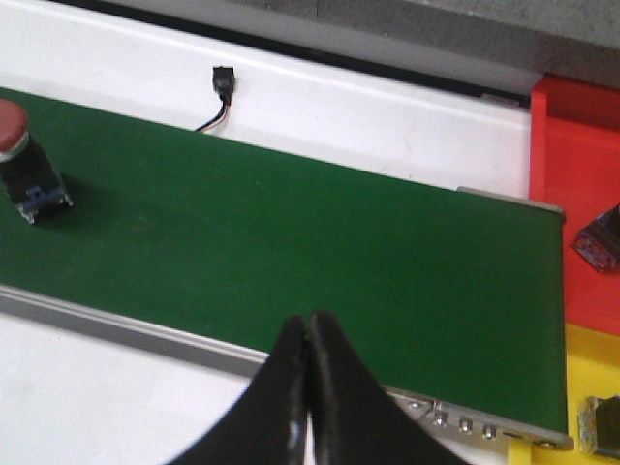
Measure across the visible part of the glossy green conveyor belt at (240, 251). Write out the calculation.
Real size ~ 33.3 cm
Endpoints: (61, 211), (562, 323)
Apparent size = sqrt((562 - 61)**2 + (323 - 211)**2) = 513 px
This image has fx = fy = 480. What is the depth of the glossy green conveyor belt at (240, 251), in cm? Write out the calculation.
Distance = focal length * real size / apparent size = 480 * 33.3 / 513 = 31.2 cm
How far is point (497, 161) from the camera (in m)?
0.45
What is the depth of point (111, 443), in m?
0.32
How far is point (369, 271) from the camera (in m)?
0.31
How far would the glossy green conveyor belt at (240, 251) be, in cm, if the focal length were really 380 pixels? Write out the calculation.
Distance = focal length * real size / apparent size = 380 * 33.3 / 513 = 24.7 cm
